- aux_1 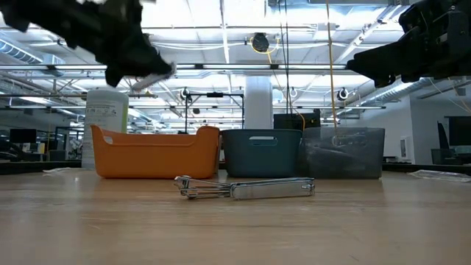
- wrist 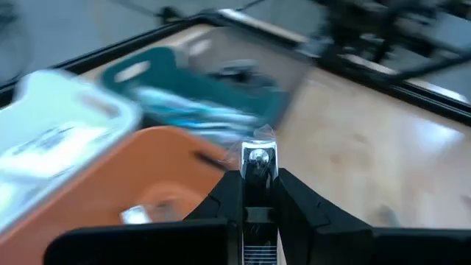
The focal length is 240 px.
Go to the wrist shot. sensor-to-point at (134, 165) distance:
24.0 centimetres
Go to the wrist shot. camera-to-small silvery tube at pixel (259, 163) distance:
9.5 centimetres
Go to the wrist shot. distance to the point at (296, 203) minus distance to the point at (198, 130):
-25.2 centimetres
